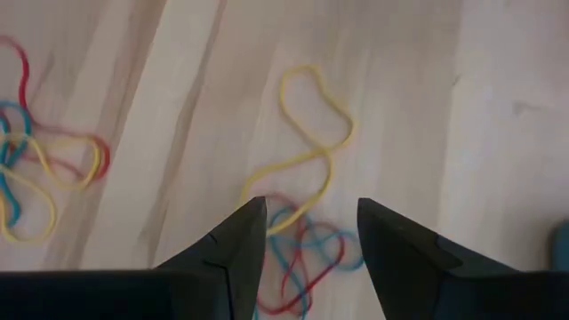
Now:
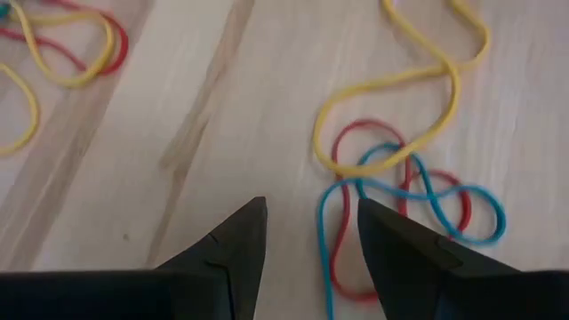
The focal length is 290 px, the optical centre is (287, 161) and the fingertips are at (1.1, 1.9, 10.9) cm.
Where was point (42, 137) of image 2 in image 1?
[58, 228]
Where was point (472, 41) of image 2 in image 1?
[345, 126]
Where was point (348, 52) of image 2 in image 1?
[260, 143]
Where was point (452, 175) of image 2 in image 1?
[333, 225]
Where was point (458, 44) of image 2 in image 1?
[334, 131]
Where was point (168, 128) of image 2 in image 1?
[143, 211]
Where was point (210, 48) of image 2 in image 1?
[166, 150]
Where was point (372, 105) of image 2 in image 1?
[278, 180]
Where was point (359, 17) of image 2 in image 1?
[267, 113]
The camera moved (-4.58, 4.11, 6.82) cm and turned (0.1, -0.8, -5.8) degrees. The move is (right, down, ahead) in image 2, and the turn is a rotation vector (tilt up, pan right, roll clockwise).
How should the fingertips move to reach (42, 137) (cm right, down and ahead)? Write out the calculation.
Match in image 1: (58, 228)
Lens distortion: small
With the camera's turn undone = (58, 228) rotated by (-0.1, 0.8, 5.8) degrees = (59, 205)
Disparity in y = 205 - 137 = 68 px
Pixels from centre = 205 - 161 = 44 px
Depth = (focal length × move down - pixels from centre × move ahead) / disparity = (290 × 4.11 - 44 × 6.82) / 68 = (1191.9 - 300.08) / 68 = 891.82 / 68 = 13.1 cm
Right of the camera = (x - centre x) × depth / focal length = (42 - 287) × 13.1 / 290 = -11.1 cm
Down from the camera = (y - centre y) × depth / focal length = (137 - 161) × 13.1 / 290 = -1.1 cm
Offset = (right, down, depth) - fingertips = (-11.1, -1.1, 13.1) - (1.1, 1.9, 10.9) = (-12.2, -3.0, 2.2) cm
Is that point where the fingertips would close? no
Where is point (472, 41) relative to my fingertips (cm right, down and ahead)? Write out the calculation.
Match in image 1: (345, 126)
Lens distortion: small
With the camera's turn undone = (345, 126) rotated by (-0.1, 0.8, 5.8) degrees = (352, 133)
Disparity in x = 352 - 472 = -120 px
Pixels from centre = 352 - 287 = 65 px
Depth = (focal length × move right - pixels from centre × move ahead) / disparity = (290 × (-4.58) - 65 × 6.82) / (-120) = (-1328.2 - 443.3) / (-120) = -1771.5 / (-120) = 14.8 cm
Right of the camera ≈ 9.6 cm
Down from the camera ≈ -6.2 cm
Offset = (right, down, depth) - fingertips = (9.6, -6.2, 14.8) - (1.1, 1.9, 10.9) = (8.5, -8.1, 3.9) cm
Is that point where the fingertips would close? no
